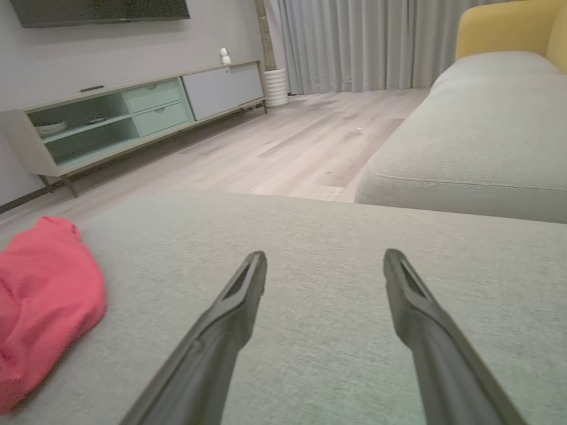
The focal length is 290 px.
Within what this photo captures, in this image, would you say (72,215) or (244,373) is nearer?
(244,373)

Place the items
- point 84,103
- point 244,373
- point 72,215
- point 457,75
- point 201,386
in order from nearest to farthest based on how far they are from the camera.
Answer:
point 201,386 < point 244,373 < point 457,75 < point 72,215 < point 84,103

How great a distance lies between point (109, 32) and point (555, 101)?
2.563 metres

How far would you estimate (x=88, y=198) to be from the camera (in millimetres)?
1739

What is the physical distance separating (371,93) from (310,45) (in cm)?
99.0

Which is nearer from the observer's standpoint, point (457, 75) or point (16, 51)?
point (457, 75)

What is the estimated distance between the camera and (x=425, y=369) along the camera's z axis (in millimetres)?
63

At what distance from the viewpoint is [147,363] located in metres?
0.206

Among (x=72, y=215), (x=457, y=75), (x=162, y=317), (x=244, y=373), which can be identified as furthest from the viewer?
(x=72, y=215)

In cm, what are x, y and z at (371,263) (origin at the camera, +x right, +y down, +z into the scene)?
(7.7, 4.5, 24.5)

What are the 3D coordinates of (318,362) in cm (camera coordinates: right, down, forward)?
(2.1, 9.4, 17.3)

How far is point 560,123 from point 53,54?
2.488 metres

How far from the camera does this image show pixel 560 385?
4.94 inches

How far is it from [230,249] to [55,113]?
2017 millimetres

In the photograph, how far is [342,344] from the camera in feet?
0.589

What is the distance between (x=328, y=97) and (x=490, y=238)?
3.434 meters

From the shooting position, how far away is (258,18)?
10.214 ft

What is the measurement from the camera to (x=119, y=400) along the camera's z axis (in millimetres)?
187

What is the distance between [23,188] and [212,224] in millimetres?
2061

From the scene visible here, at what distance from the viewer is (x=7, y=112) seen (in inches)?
64.65

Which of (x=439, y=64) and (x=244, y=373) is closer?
(x=244, y=373)

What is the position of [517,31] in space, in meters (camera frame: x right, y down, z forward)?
(1.625, -1.279, 1.891)

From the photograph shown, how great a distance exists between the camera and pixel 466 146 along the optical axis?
503 millimetres
